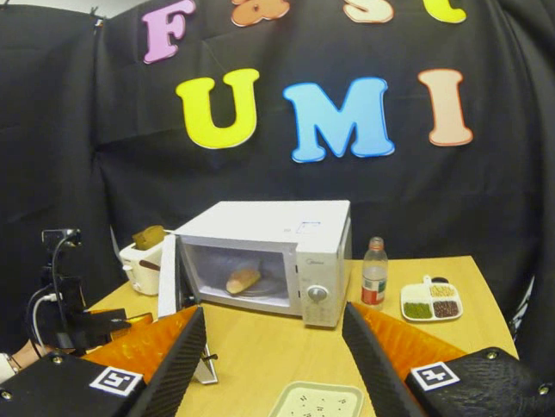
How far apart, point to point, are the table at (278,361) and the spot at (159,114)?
1.055 m
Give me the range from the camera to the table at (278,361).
0.493 m
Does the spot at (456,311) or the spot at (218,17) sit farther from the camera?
the spot at (218,17)
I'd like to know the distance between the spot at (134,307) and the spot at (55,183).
0.761 m
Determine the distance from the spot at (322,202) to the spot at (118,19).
1.329 m
